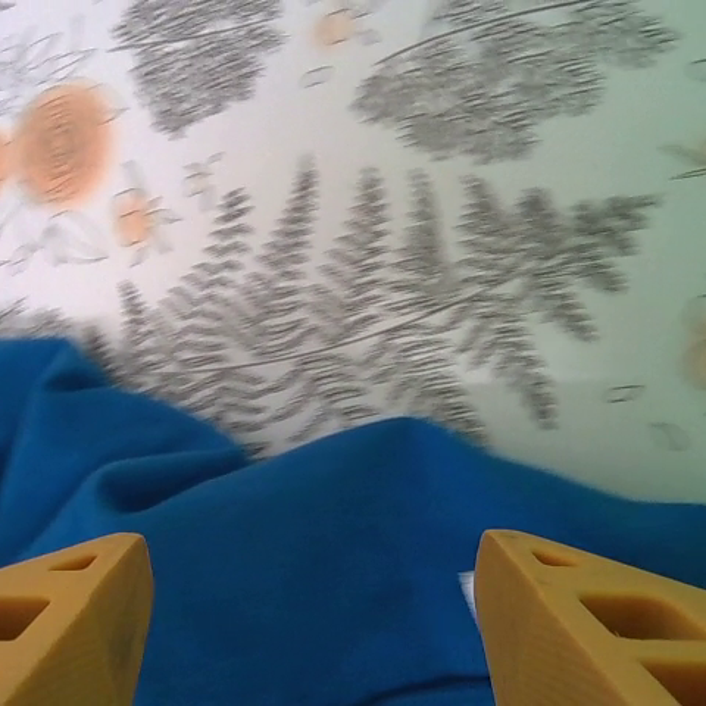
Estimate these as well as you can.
Q: Along the gripper frame's vertical axis, how far is the blue cloth at [306, 565] from where the gripper points (millimeters)? No need to be exact. Return JSON. Count up as positive.
A: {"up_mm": -24}
Q: Along the gripper's forward direction, how far do the fingertips have left to the blue cloth at [306, 565] (millimeters)? No need to be exact. Return JSON.
A: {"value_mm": 22}
